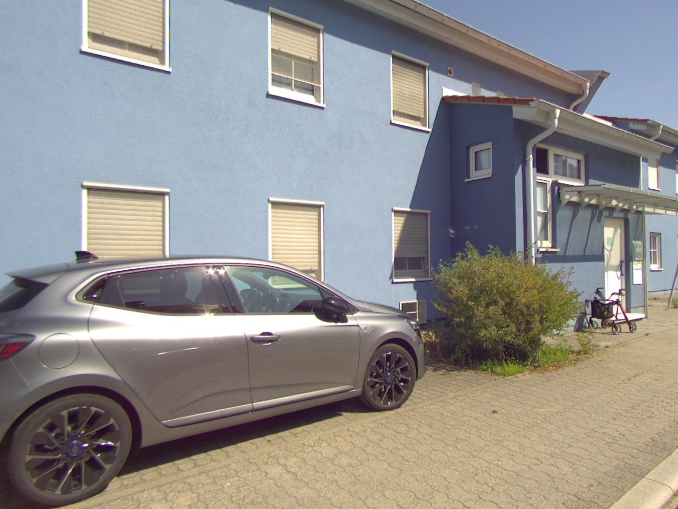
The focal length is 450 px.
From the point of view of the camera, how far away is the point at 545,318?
598cm

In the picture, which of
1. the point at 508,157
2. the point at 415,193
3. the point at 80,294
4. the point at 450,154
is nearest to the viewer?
the point at 80,294

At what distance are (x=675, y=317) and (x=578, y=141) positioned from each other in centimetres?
492

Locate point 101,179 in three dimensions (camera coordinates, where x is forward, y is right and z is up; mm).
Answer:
(5478, -2815, 867)

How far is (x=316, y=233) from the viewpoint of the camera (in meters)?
7.16

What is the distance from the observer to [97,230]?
549 cm

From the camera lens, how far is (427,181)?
27.7ft

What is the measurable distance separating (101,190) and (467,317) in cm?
506

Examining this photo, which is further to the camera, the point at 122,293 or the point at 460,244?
the point at 460,244

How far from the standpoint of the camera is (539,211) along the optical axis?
8.27m

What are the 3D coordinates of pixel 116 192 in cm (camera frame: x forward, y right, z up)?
(560, -271, 73)

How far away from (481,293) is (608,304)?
13.1 feet

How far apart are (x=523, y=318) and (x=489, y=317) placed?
1.42 feet

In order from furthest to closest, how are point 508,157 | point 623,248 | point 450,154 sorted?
point 623,248
point 450,154
point 508,157

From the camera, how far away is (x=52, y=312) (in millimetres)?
2783

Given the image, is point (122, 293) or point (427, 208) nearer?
point (122, 293)

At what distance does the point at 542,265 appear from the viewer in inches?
257

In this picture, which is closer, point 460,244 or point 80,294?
point 80,294

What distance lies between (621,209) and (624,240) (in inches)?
31.2

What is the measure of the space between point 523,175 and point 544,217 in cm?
117

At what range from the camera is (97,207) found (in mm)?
5507

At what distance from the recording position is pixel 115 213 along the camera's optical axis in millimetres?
5625

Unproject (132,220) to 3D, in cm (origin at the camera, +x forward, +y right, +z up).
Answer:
(573, -257, 41)
